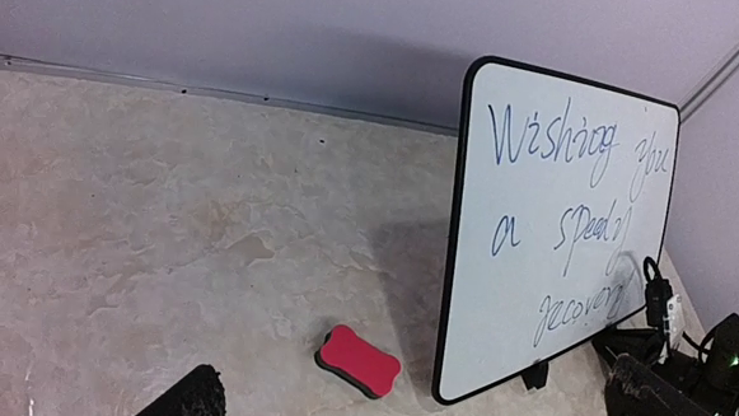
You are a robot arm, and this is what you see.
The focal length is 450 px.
Query: Say the whiteboard at pixel (564, 174) is blown rightward. Does it drift toward the middle or the edge of the image? Answer in JSON.
Result: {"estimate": "the edge"}
Query: For someone facing the lens head-on, which arm, right or left, would have to reach across their body to touch the whiteboard at pixel (564, 174)? Answer in JSON.
Result: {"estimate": "right"}
